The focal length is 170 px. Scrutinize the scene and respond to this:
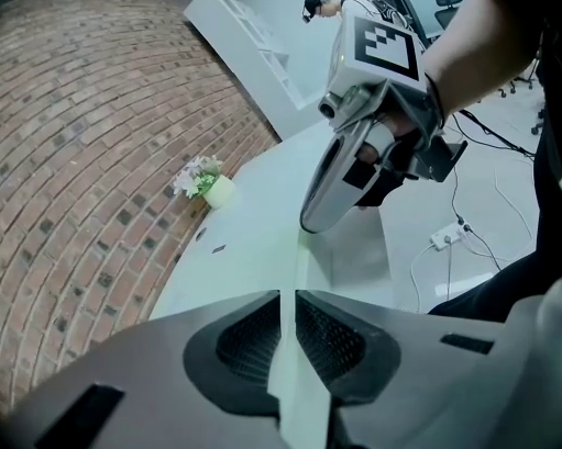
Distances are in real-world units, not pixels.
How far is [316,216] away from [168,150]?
719 mm

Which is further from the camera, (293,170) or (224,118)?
(224,118)

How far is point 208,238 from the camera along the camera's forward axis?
478 millimetres

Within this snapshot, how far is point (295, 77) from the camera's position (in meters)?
1.512

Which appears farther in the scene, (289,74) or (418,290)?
(289,74)

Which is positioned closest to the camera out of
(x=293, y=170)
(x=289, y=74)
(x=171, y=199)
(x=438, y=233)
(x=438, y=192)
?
(x=293, y=170)

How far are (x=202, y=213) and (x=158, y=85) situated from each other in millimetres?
663

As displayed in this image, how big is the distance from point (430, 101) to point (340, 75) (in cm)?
6.9

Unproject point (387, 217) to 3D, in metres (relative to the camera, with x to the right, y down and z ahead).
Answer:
(0.641, -0.031, 0.884)

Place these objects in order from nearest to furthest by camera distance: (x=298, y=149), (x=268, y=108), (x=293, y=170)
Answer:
(x=293, y=170), (x=298, y=149), (x=268, y=108)

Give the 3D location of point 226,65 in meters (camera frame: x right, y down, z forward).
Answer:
(-0.443, -1.196, 0.907)

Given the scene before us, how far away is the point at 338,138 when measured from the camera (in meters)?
0.144

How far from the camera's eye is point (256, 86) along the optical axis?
92.7 cm

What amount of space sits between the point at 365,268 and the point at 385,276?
0.91 inches

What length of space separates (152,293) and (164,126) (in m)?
0.647

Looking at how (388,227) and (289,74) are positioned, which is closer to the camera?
(388,227)

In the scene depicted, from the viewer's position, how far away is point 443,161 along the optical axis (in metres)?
0.101

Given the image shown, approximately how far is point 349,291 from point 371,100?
175mm

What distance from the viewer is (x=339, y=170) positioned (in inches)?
4.31

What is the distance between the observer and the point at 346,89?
10.8 centimetres

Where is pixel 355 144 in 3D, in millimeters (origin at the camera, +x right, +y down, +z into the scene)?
(52, -56, 100)

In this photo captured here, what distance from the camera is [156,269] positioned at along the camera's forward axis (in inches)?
18.91

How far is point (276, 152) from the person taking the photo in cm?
63.6
